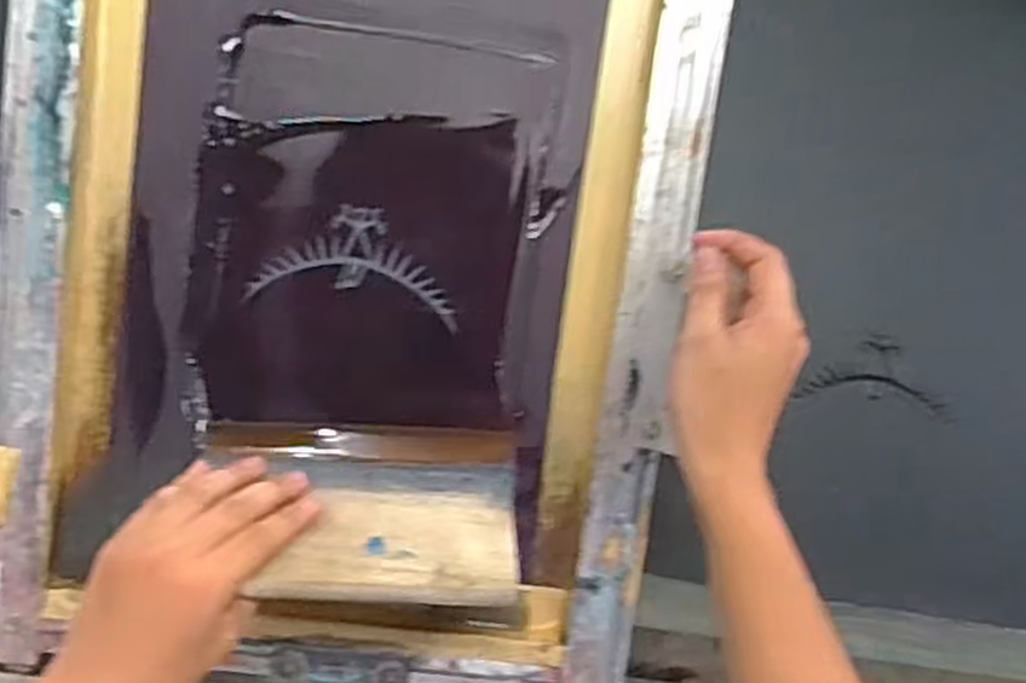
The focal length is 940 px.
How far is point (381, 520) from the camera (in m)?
0.537
